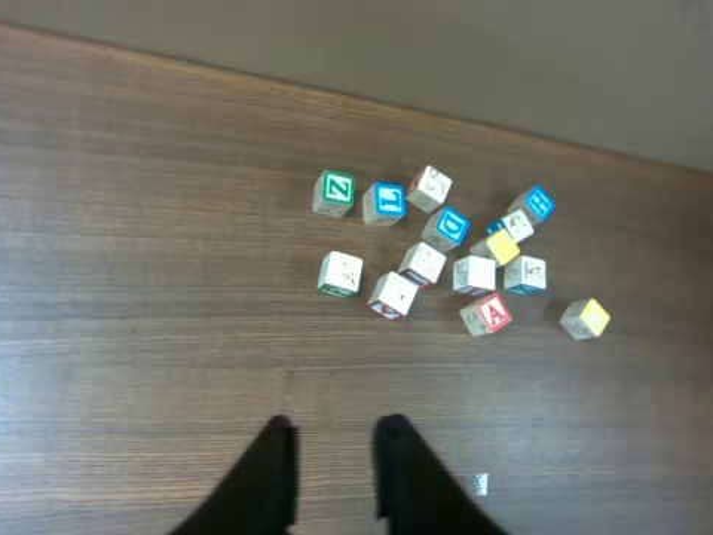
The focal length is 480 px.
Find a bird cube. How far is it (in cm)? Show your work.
Pixel: (584, 320)
Endpoints: (571, 335), (600, 305)
Apparent size = sqrt((600 - 571)**2 + (335 - 305)**2) = 42 px
Physical size ~ 4.3 cm
Distance = focal length * physical size / apparent size = 480 * 4.3 / 42 = 49.1 cm
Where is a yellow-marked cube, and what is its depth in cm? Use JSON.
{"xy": [495, 247], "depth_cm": 47.7}
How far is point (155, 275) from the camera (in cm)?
39.7
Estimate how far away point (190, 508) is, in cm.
35.9
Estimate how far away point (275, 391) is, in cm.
40.3
